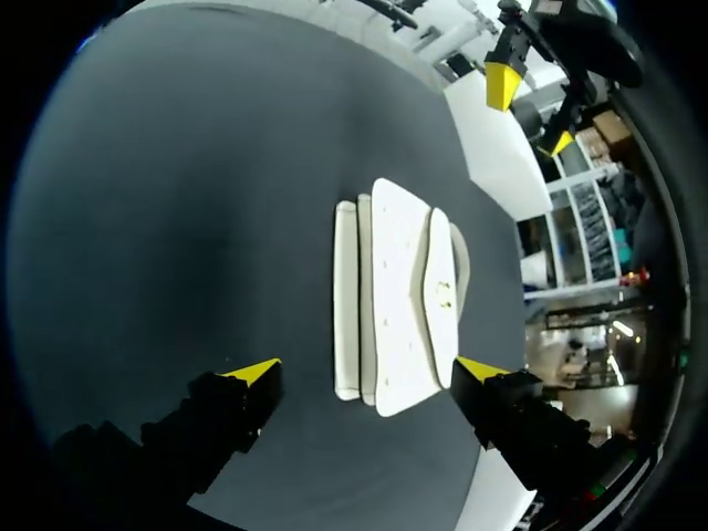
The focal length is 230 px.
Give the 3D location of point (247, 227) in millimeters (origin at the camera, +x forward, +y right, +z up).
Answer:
(177, -100, 40)

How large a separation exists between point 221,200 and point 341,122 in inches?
7.48

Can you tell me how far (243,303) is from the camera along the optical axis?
16.7 cm

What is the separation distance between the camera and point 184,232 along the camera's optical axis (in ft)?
0.468

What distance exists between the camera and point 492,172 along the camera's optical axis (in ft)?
1.436

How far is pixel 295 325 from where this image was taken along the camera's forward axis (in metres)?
0.190

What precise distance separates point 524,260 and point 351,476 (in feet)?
8.732

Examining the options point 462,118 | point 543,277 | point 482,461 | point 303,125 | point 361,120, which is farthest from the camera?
point 543,277

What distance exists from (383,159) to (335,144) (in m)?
0.075

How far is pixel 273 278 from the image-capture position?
0.185 metres

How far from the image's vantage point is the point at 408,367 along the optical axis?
0.184m

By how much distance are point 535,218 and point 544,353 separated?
1966 millimetres

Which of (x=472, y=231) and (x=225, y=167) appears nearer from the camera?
(x=225, y=167)

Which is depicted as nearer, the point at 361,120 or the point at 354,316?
the point at 354,316

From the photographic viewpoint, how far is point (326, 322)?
209mm

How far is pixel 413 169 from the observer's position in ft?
1.087

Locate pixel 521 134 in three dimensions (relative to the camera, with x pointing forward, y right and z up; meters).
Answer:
(0.530, 0.500, 0.453)

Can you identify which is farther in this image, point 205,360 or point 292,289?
point 292,289

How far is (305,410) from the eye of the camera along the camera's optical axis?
17.9cm

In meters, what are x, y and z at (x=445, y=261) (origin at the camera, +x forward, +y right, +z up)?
(0.235, 0.082, 0.014)

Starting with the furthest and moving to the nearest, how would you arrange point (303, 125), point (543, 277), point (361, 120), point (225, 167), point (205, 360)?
point (543, 277), point (361, 120), point (303, 125), point (225, 167), point (205, 360)

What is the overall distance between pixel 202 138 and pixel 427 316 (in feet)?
0.893

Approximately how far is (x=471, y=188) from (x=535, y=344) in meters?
3.422
